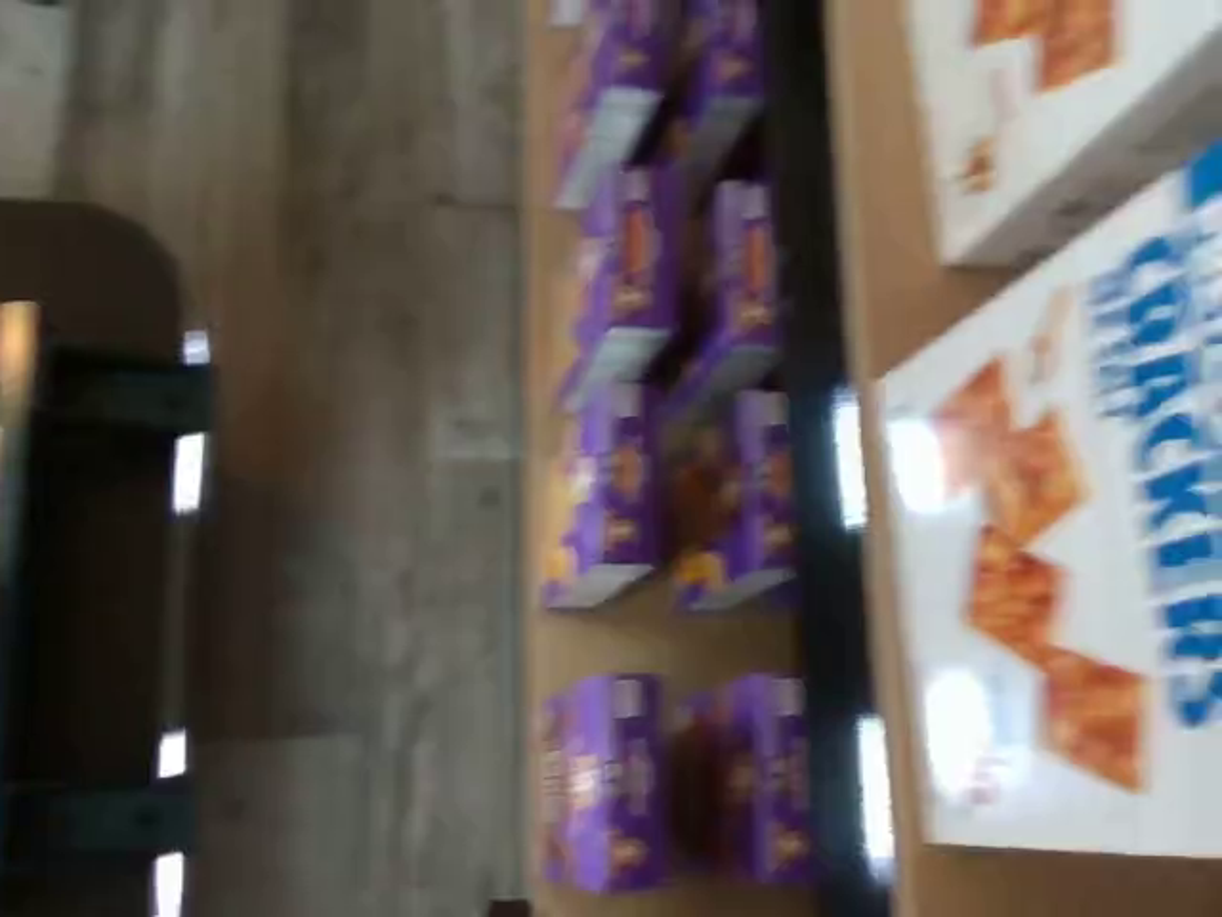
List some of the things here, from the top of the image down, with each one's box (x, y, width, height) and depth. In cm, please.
1. purple snack box: [556, 0, 122, 210], 91.7 cm
2. purple snack box: [684, 0, 80, 193], 94.5 cm
3. black metal frame: [762, 0, 128, 917], 43.5 cm
4. white cracker box: [907, 0, 315, 266], 33.3 cm
5. white cracker box: [880, 145, 342, 713], 27.6 cm
6. purple snack box: [561, 168, 119, 243], 87.5 cm
7. purple snack box: [666, 181, 113, 256], 89.8 cm
8. purple snack box: [544, 384, 115, 225], 81.1 cm
9. purple snack box: [676, 390, 116, 221], 84.2 cm
10. purple snack box: [565, 674, 103, 220], 75.6 cm
11. purple snack box: [724, 674, 89, 211], 78.3 cm
12. purple snack box: [538, 695, 31, 188], 89.2 cm

